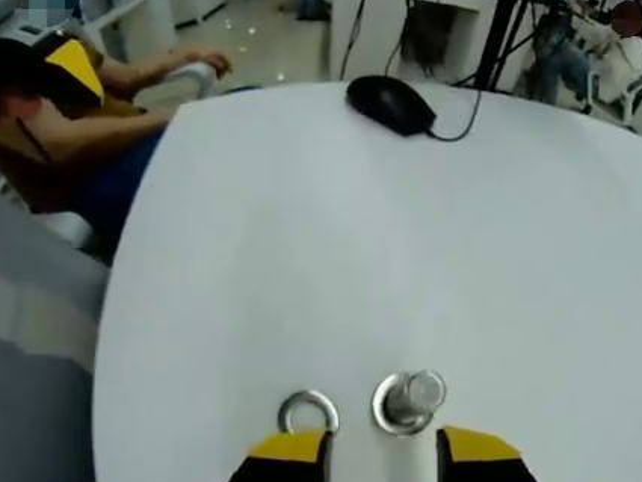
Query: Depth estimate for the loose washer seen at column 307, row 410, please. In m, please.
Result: 0.171m
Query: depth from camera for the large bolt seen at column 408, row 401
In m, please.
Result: 0.111m
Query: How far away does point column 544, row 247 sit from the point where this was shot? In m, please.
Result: 0.228m
